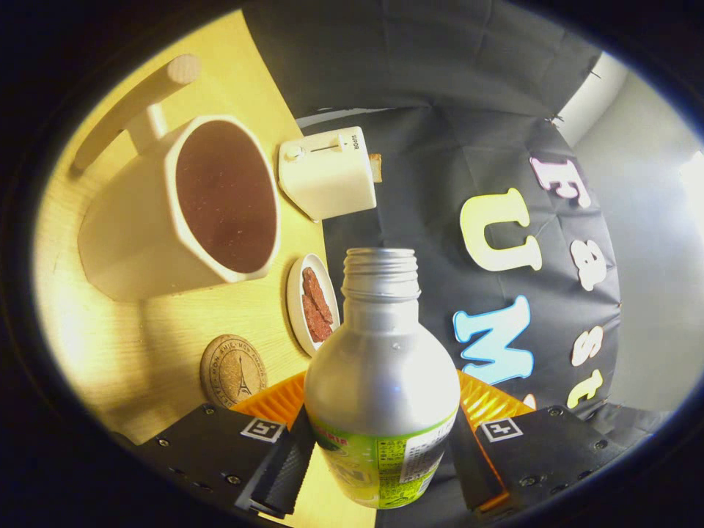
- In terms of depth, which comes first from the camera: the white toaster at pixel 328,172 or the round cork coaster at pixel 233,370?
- The round cork coaster sits closer.
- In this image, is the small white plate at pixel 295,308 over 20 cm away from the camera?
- yes
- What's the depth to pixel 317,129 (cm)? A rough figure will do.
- I'd say 78 cm.
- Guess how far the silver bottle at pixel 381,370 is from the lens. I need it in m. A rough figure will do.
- Close to 0.07 m.
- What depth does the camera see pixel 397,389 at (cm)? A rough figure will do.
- Roughly 7 cm from the viewpoint.
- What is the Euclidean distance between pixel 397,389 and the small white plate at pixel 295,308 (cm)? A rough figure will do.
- I get 26 cm.
